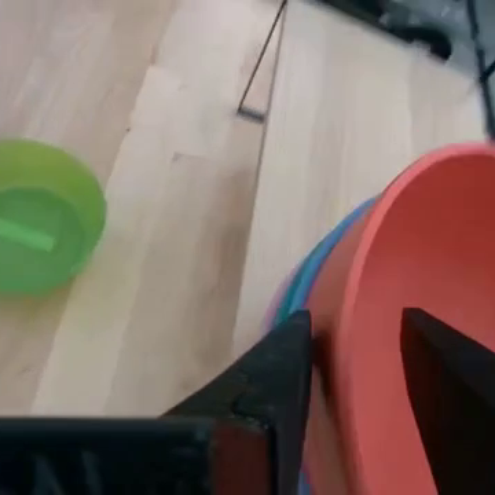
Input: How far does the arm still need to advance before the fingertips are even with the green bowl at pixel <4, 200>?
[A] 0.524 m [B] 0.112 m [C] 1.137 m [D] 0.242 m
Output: D
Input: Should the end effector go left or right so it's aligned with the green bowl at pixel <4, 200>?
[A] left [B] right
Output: A
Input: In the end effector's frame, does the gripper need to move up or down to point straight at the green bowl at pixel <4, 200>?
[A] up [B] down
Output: B
